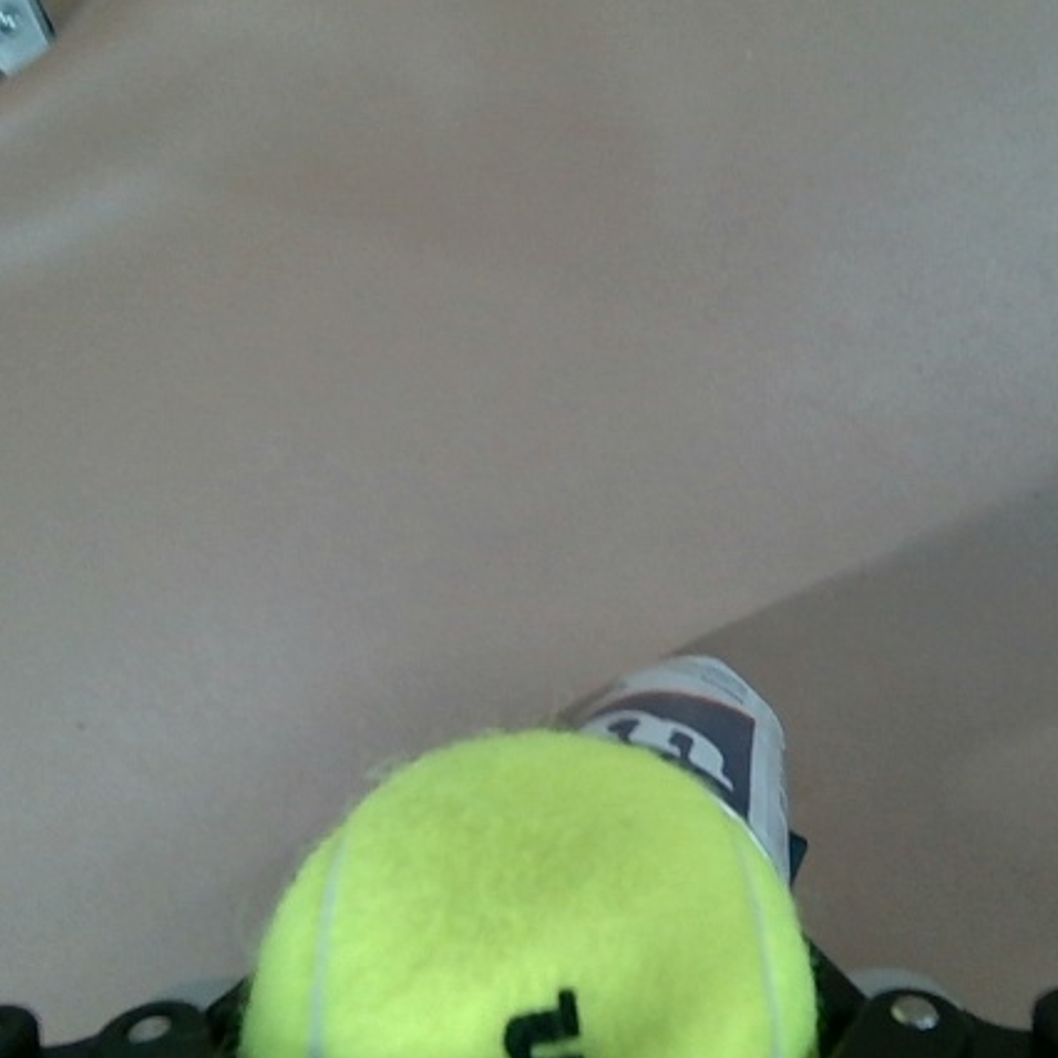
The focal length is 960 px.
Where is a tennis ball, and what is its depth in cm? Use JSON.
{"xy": [537, 947], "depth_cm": 9.6}
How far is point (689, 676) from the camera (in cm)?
34.3
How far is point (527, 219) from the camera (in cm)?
38.7
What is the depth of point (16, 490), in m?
0.420
